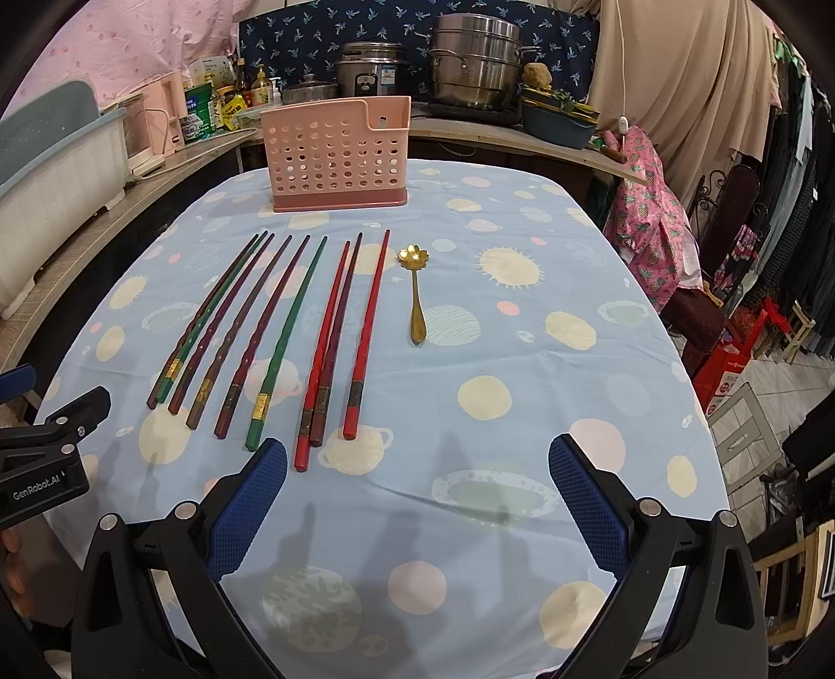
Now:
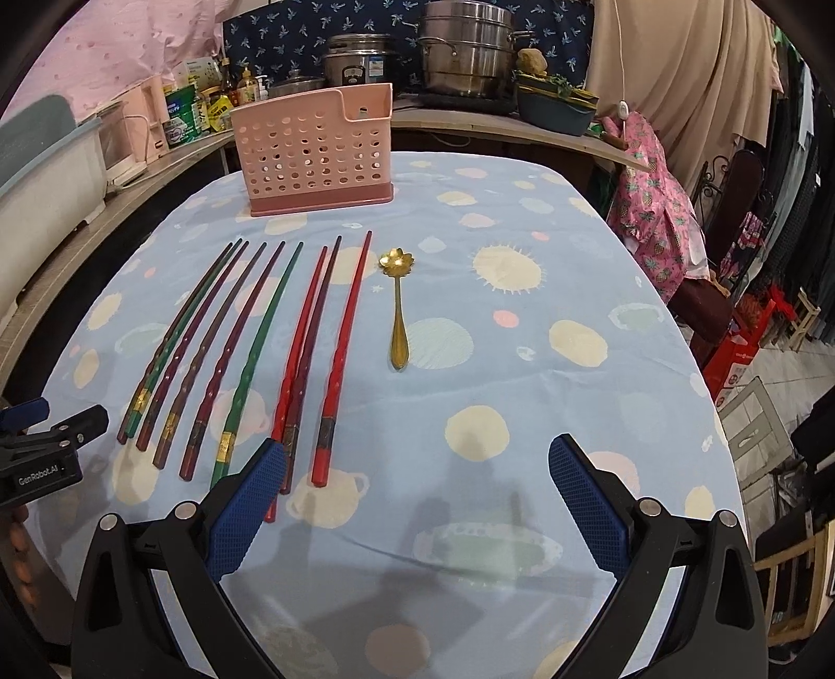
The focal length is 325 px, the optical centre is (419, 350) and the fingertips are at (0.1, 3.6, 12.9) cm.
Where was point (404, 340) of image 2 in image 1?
[421, 321]
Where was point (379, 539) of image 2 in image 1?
[402, 483]
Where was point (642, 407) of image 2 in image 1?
[627, 386]
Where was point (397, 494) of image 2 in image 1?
[417, 446]
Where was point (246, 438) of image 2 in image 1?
[280, 400]
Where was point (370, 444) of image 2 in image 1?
[394, 404]
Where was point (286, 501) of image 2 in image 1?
[318, 452]
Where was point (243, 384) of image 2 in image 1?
[278, 354]
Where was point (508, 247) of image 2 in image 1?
[510, 250]
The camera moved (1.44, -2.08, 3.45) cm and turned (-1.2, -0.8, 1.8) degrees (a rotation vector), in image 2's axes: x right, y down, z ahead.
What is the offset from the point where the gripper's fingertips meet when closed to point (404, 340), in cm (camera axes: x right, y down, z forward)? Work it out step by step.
Match in image 1: (421, 321)
Lens distortion: small
Without the rotation = (421, 321) rotated by (1.2, 0.8, -1.8) degrees = (425, 314)
Parallax in y = 314 − 340 = -26 px
Pixels from centre = 314 − 350 = -36 px
Depth = (focal length × move down − pixels from centre × move ahead) / parallax = (325 × (-2.08) − (-36) × 3.45) / (-26) = (-676 − (-124.2)) / (-26) = -551.8 / (-26) = 21.2 cm
Right of the camera = (x − centre x) × depth / focal length = (404 − 419) × 21.2 / 325 = -1.0 cm
Down from the camera = (y − centre y) × depth / focal length = (340 − 350) × 21.2 / 325 = -0.7 cm
From the fingertips = (right, down, depth) − fingertips = (-1.0, -0.7, 21.2) − (0.1, 3.6, 12.9) = (-1.1, -4.3, 8.3) cm
Between the fingers? no
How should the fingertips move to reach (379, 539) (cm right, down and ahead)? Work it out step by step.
Match in image 1: (402, 483)
Lens distortion: too large to triangulate
Estimated depth ≈ 13.9 cm
Right of the camera ≈ -2.0 cm
Down from the camera ≈ 9.2 cm
From the fingertips = (right, down, depth) − fingertips = (-2.0, 9.2, 13.9) − (0.1, 3.6, 12.9) = (-2.1, 5.6, 1.0) cm
Between the fingers? no
